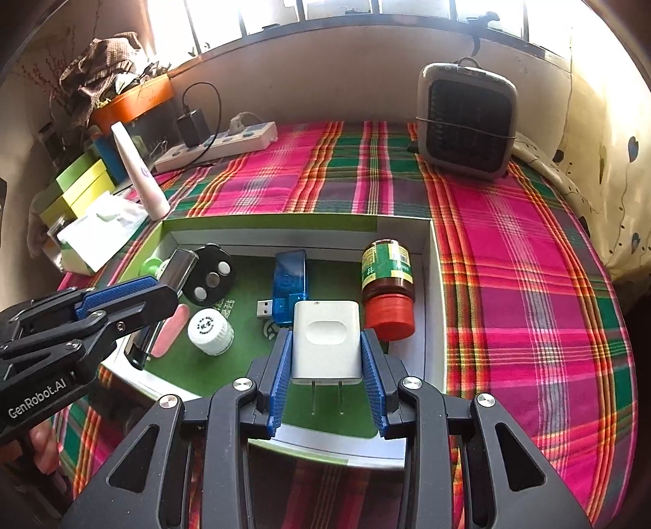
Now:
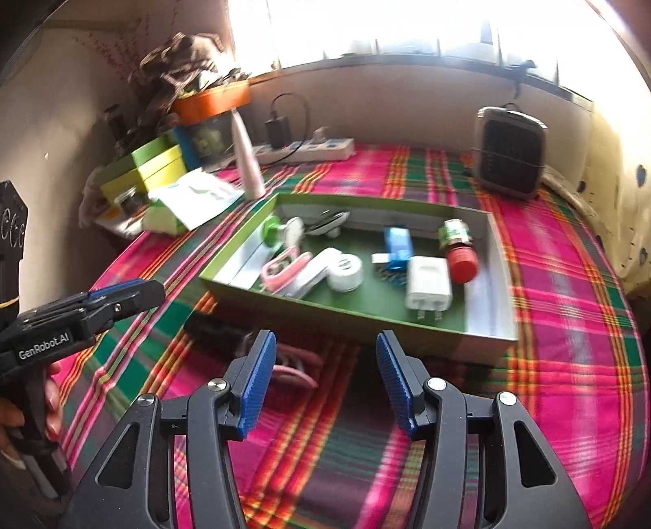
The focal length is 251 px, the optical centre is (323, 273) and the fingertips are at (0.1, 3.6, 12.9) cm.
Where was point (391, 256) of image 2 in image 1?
[278, 304]
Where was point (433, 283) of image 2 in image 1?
[332, 354]
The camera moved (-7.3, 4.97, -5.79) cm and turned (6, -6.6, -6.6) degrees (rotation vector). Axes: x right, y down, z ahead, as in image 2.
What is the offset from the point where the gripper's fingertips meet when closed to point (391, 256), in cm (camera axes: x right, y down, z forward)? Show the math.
Match in image 1: (278, 304)
Lens distortion: small
Corrected for the turn = (278, 304) rotated by (-6, 6.6, 6.6) degrees = (302, 327)
Parallax in x = 302 − 391 = -89 px
Pixels from centre = 302 − 323 = -21 px
Depth = (focal length × move right − pixels from centre × move ahead) ÷ parallax = (251 × (-7.3) − (-21) × (-5.79)) ÷ (-89) = (-1832.3 − 121.59) ÷ (-89) = -1953.89 ÷ (-89) = 22.0 cm
Right of the camera = (x − centre x) × depth ÷ focal length = (391 − 323) × 22.0 ÷ 251 = 6.0 cm
Down from the camera = (y − centre y) × depth ÷ focal length = (256 − 273) × 22.0 ÷ 251 = -1.5 cm
From the fingertips = (right, down, depth) − fingertips = (6.0, -1.5, 22.0) − (0.1, 3.6, 12.9) = (5.9, -5.1, 9.1) cm
Would the fingertips close on that exact spot? no
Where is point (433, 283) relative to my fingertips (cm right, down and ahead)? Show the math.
Match in image 1: (332, 354)
Lens distortion: small
Corrected for the turn = (332, 354) rotated by (-6, 6.6, 6.6) degrees = (351, 387)
Parallax in y = 387 − 283 = 104 px
Pixels from centre = 387 − 273 = 114 px
Depth = (focal length × move down − pixels from centre × move ahead) ÷ parallax = (251 × 4.97 − 114 × (-5.79)) ÷ 104 = (1247.47 − (-660.06)) ÷ 104 = 1907.53 ÷ 104 = 18.3 cm
Right of the camera ≈ 8.6 cm
Down from the camera ≈ 0.8 cm
From the fingertips = (right, down, depth) − fingertips = (8.6, 0.8, 18.3) − (0.1, 3.6, 12.9) = (8.5, -2.8, 5.4) cm
Would the fingertips close on that exact spot? no
